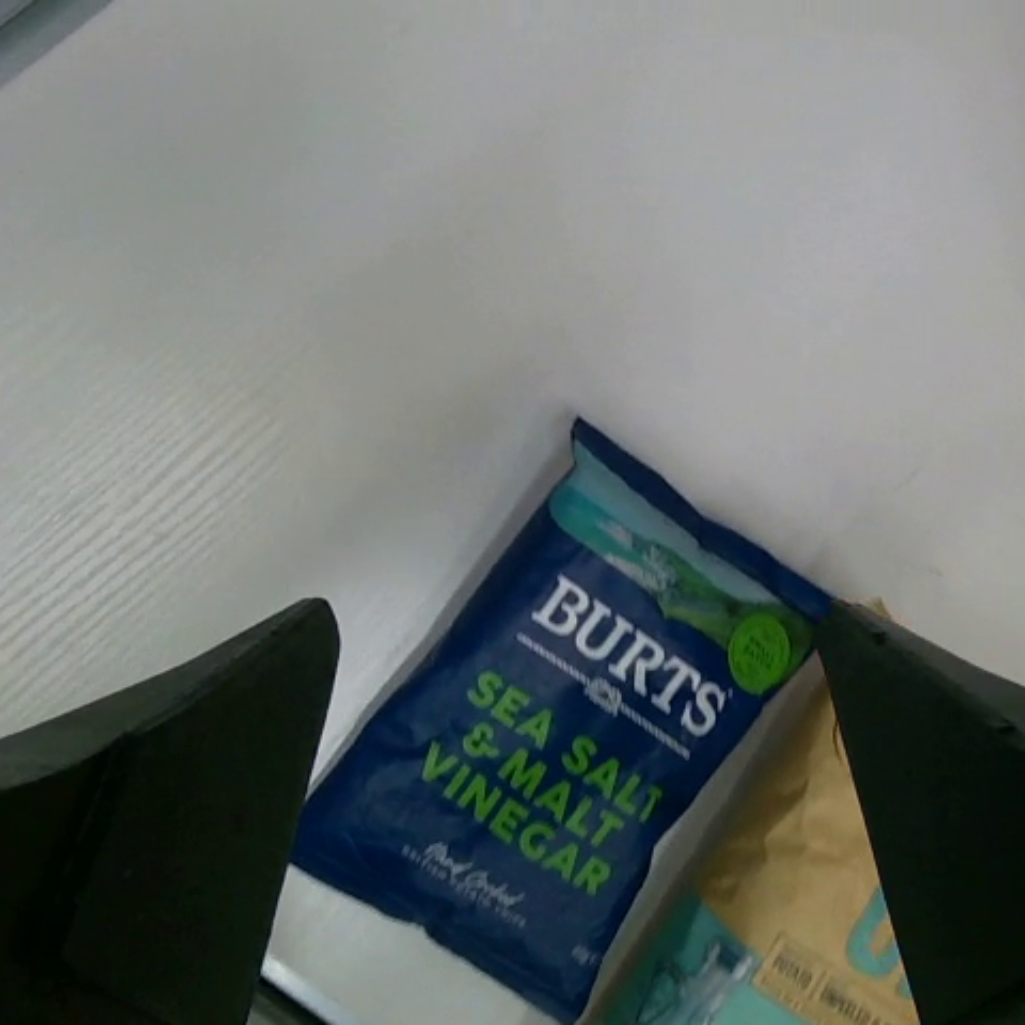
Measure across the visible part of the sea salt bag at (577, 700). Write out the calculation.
Real size ≈ 18.4 cm
Edge pixels: (427, 934), (697, 514)
Size in the image = sqrt((697 - 427)^2 + (934 - 514)^2) = 499 px
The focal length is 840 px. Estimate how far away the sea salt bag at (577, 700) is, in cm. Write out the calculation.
Depth = focal length * real size / size in the image = 840 * 18.4 / 499 = 31.0 cm
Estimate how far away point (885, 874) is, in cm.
12.2
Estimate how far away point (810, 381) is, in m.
0.35
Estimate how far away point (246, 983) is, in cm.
11.1
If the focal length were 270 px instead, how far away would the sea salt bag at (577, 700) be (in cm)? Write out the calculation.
Depth = focal length * real size / size in the image = 270 * 18.4 / 499 = 10.0 cm
